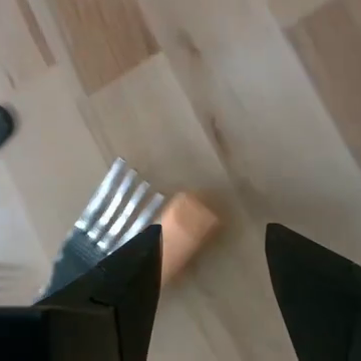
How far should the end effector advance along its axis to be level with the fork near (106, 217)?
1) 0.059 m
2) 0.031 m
2
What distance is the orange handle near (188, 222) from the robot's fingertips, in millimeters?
16 mm.
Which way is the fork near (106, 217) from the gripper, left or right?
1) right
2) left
2
